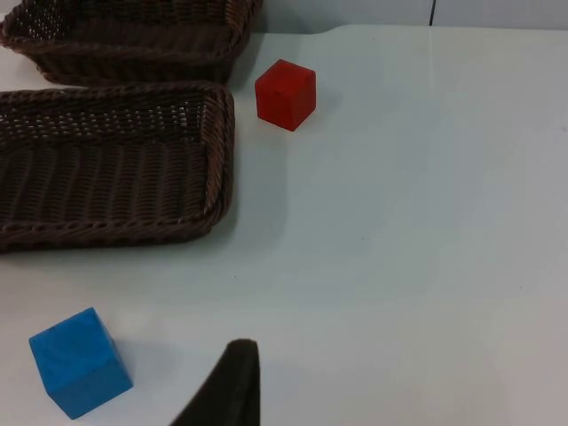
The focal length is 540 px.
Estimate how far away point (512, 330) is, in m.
0.425
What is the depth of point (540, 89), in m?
0.620
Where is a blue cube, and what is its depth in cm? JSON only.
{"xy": [79, 362], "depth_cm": 37.4}
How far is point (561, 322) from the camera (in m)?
0.427
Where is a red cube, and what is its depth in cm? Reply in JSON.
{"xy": [286, 93], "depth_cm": 55.9}
